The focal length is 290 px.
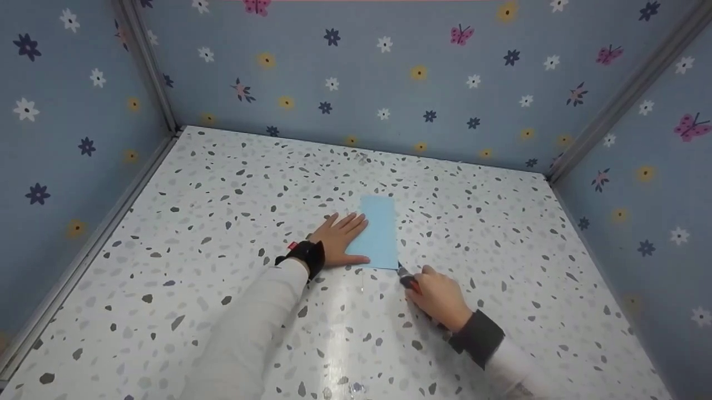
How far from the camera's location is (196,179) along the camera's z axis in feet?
2.33

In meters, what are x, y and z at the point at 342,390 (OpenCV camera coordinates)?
(-0.036, 0.301, 0.472)

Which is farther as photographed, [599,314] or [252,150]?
[252,150]

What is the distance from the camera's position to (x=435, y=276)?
538mm

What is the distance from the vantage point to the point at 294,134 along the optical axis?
87.6 centimetres

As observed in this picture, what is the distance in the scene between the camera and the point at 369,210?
728 mm

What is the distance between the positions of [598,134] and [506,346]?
73.9 centimetres

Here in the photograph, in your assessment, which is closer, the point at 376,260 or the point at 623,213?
the point at 376,260

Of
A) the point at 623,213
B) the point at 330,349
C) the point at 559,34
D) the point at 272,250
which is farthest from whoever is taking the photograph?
the point at 623,213

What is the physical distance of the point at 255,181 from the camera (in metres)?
0.73

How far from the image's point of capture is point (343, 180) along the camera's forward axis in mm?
785

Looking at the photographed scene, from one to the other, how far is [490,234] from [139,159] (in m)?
0.91

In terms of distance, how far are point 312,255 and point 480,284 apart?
380mm

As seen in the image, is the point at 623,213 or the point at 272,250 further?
the point at 623,213

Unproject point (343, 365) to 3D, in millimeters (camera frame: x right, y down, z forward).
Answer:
(-35, 275, 497)

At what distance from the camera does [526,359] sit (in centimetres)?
43.2

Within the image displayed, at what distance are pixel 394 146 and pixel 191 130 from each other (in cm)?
58.0

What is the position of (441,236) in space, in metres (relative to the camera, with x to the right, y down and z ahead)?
(0.190, 0.079, 0.717)

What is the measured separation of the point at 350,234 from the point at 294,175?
0.784ft

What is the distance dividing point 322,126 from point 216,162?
30.3 cm

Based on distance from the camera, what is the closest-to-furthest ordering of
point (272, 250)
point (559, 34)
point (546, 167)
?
1. point (272, 250)
2. point (559, 34)
3. point (546, 167)

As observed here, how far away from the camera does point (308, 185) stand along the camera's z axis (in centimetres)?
75.3

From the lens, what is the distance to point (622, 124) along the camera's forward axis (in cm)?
78.6
